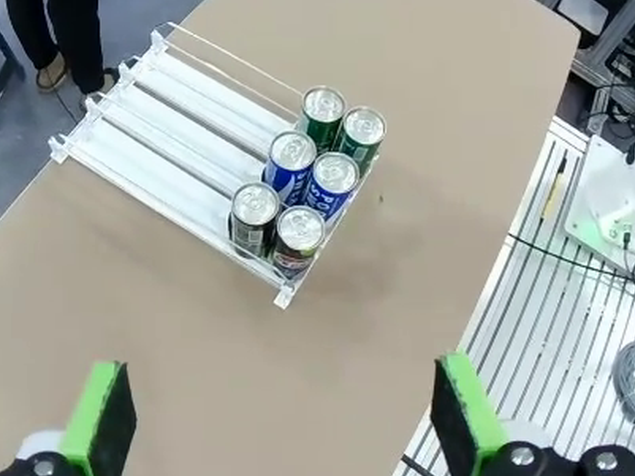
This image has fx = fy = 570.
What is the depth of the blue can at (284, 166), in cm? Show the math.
True size: about 4.7 cm
Opposite edges: (267, 162), (309, 173)
Size in pixels = sqrt((309 - 267)^2 + (173 - 162)^2) = 43 px
Distance from the camera = focal length * true size / size in pixels = 570 * 4.7 / 43 = 62.3 cm
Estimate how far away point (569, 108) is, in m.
2.072
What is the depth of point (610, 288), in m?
0.914
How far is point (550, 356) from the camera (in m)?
0.845
